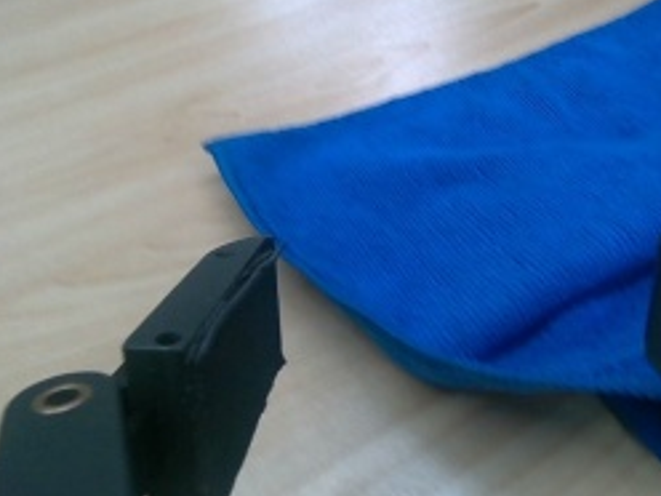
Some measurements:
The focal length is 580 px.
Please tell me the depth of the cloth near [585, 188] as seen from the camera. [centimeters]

Maybe 19.4 cm.

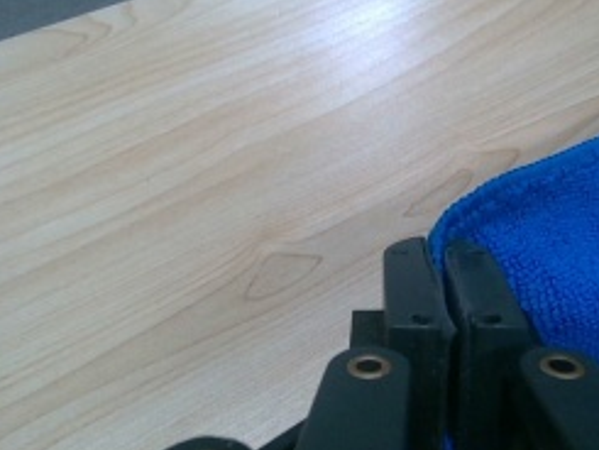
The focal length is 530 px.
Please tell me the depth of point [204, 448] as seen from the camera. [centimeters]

Maybe 6.3 cm.

